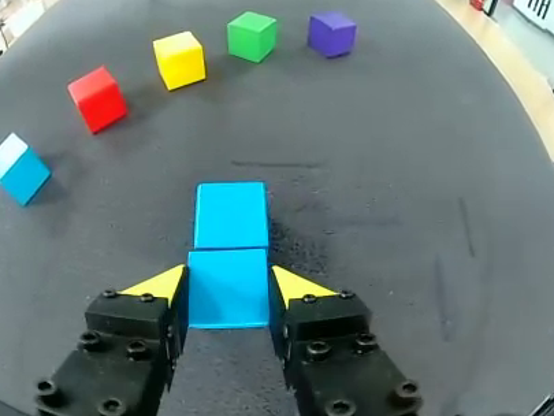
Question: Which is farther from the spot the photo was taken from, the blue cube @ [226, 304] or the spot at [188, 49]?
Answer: The spot at [188, 49] lies farther out.

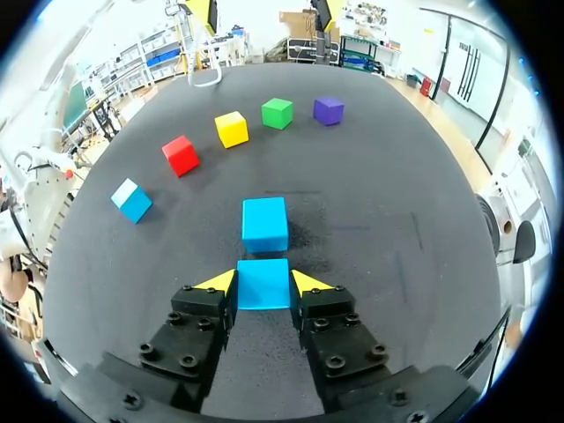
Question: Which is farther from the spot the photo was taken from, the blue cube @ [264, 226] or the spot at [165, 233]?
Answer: The spot at [165, 233] lies farther out.

